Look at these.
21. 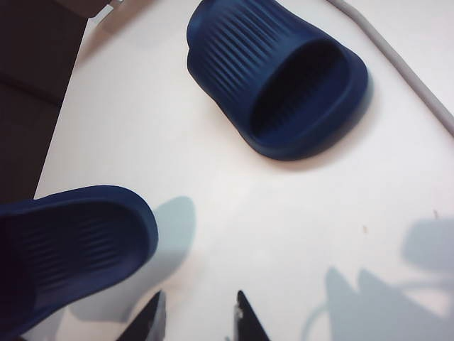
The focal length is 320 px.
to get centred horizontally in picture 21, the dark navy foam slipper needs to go right.
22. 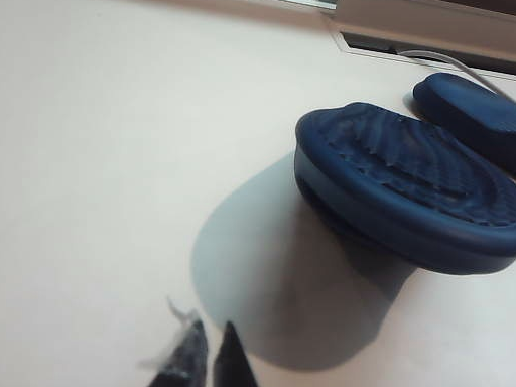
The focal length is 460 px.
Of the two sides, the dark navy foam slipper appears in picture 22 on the right.
